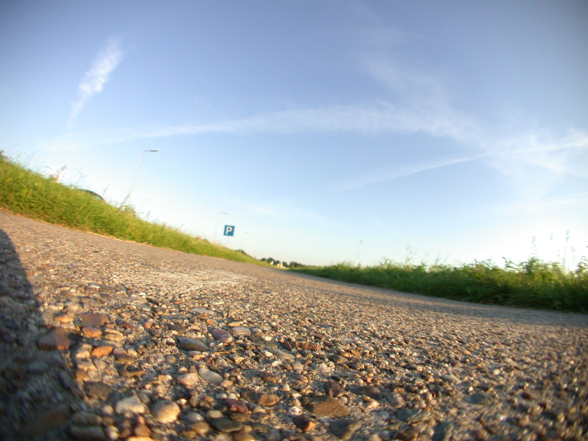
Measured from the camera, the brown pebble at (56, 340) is 16.8 cm away.
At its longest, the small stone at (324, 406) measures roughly 2.3 cm.
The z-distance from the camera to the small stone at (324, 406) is 16.5 cm.
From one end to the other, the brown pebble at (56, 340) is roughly 1.8 cm.
